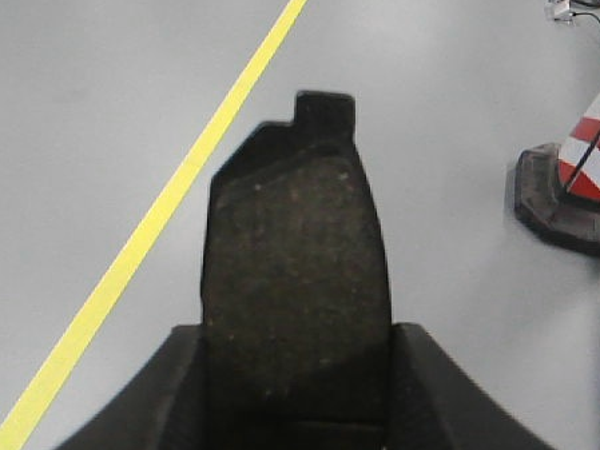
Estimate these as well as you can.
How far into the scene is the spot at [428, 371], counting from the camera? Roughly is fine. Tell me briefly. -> The spot at [428, 371] sits 11 centimetres from the camera.
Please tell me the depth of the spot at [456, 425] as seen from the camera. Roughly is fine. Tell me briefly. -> The depth at the spot at [456, 425] is 9 centimetres.
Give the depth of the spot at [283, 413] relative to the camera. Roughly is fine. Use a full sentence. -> The estimated depth of the spot at [283, 413] from the camera is 13 centimetres.
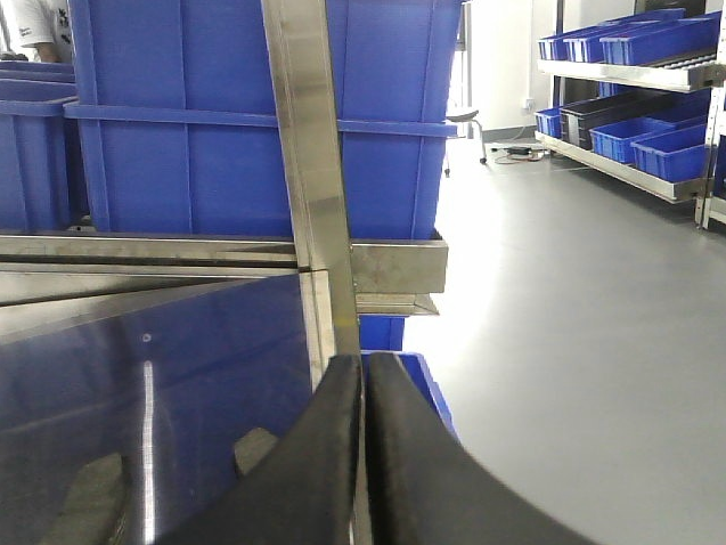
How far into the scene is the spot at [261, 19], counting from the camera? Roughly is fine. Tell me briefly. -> The spot at [261, 19] sits 64 centimetres from the camera.
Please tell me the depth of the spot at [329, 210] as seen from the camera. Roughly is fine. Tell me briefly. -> The depth at the spot at [329, 210] is 62 centimetres.
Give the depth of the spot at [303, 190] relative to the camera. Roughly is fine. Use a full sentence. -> The estimated depth of the spot at [303, 190] from the camera is 61 centimetres.
